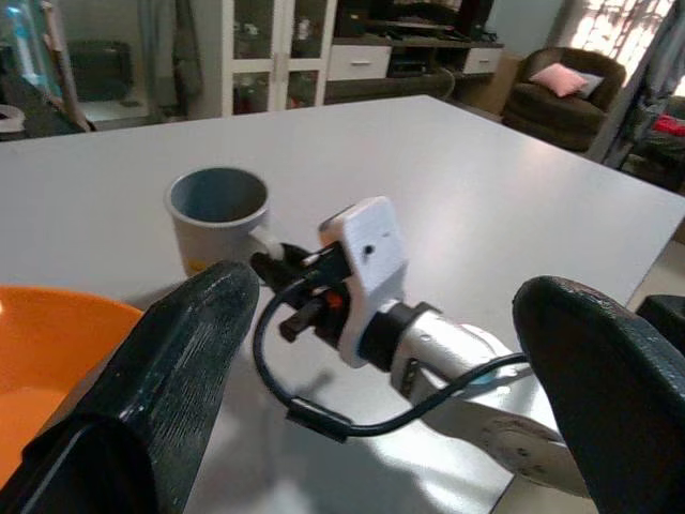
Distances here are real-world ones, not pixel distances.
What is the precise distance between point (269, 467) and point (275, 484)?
0.012 metres

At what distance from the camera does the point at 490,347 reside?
252 mm

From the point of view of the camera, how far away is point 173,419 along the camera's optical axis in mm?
65

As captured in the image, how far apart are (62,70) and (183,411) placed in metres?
1.407

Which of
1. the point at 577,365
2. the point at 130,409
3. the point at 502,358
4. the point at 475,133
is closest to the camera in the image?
the point at 130,409

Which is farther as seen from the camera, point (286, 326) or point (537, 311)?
point (286, 326)

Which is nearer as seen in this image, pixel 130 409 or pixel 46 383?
pixel 130 409

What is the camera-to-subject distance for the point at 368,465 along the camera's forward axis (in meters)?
0.288

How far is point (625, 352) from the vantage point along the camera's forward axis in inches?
2.67

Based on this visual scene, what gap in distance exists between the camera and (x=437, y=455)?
302 mm

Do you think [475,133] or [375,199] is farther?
[475,133]

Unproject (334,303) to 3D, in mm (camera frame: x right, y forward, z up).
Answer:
(-8, 271, -28)

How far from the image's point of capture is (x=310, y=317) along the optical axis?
27.1 cm

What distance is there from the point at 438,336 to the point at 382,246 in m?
0.062

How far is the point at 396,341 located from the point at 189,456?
0.202 m

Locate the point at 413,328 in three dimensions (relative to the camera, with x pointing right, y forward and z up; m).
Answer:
(0.039, 0.258, -0.041)

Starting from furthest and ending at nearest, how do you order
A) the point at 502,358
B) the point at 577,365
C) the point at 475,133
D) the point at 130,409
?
1. the point at 475,133
2. the point at 502,358
3. the point at 577,365
4. the point at 130,409

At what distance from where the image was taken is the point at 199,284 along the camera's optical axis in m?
0.083

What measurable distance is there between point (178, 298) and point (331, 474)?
24.3 cm

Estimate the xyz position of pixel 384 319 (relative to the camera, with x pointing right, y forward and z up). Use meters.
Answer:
(0.023, 0.268, -0.037)

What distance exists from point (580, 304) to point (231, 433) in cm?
26.6

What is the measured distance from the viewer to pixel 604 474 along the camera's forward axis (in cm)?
7.3

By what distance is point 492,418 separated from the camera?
0.759ft
